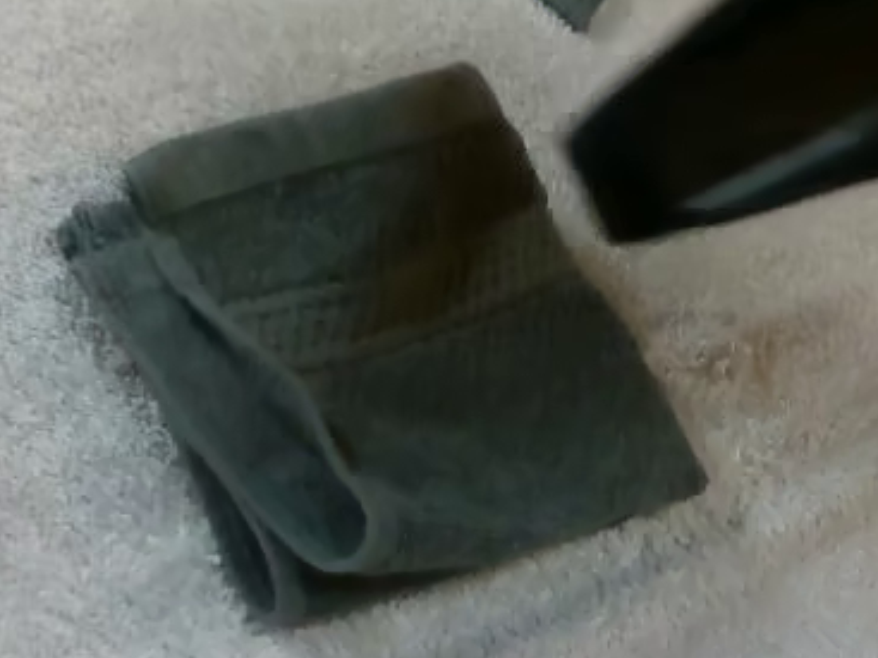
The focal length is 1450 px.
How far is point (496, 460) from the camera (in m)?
0.42
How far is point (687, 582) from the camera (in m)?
0.46
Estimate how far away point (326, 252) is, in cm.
42.2
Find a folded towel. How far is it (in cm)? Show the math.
Pixel: (403, 360)
Edge pixels: (256, 119), (491, 565)
Apparent size = √((491 - 256)² + (565 - 119)²) = 504 px
Real size ≈ 14.5 cm
Distance from the camera = focal length × real size / apparent size = 1450 × 14.5 / 504 = 41.7 cm
